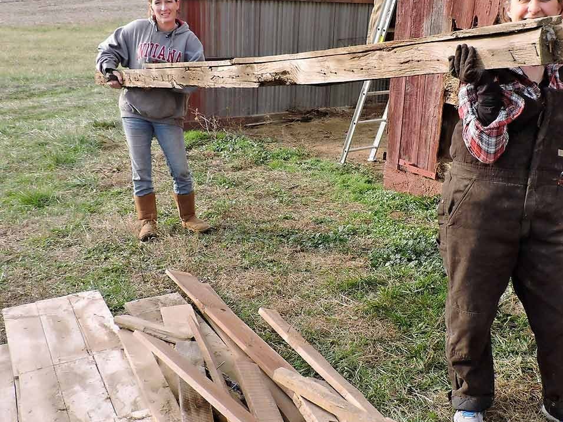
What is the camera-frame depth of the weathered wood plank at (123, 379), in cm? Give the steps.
Opposite edges: (109, 350), (137, 417)
Physical size across the view: about 38.1 cm
Size in the image = sqrt((137 - 109)^2 + (417 - 350)^2) = 73 px
Focal length: about 600 px
Distance = focal length * physical size / size in the image = 600 * 38.1 / 73 = 313.2 cm
